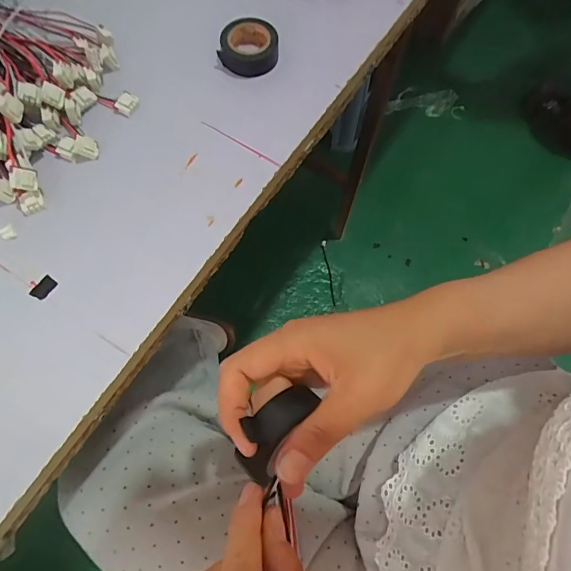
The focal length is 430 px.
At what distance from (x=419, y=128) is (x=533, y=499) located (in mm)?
1483

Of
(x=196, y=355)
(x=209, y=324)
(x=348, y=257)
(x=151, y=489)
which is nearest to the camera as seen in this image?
(x=151, y=489)

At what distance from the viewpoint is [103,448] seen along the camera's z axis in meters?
0.397

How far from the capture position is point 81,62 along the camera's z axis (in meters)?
0.368

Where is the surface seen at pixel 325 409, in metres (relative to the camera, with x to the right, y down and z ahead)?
(0.022, 0.067, 0.233)

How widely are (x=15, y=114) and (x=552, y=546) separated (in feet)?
1.409

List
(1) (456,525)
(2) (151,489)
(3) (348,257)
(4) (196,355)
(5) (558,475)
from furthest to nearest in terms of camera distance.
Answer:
1. (3) (348,257)
2. (4) (196,355)
3. (2) (151,489)
4. (1) (456,525)
5. (5) (558,475)

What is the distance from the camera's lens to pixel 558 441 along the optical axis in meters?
0.221

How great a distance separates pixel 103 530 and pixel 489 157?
1597mm

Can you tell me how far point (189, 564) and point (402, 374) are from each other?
0.262 metres

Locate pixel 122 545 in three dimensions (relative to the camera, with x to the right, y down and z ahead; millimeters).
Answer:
(-137, 220, 363)

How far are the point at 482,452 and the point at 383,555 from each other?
0.119 metres

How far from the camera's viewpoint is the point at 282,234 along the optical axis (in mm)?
1282

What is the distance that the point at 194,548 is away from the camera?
14.38 inches

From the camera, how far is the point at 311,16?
46.9 cm

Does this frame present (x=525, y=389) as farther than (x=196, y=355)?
No

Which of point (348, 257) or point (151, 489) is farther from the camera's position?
point (348, 257)

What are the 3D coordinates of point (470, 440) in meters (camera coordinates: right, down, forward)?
(0.155, 0.130, 0.360)

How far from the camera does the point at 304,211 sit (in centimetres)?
126.3

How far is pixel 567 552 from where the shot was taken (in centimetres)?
19.4

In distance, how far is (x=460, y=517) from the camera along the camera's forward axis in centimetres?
32.2

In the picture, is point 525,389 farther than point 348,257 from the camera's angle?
No

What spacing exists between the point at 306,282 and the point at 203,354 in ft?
2.029
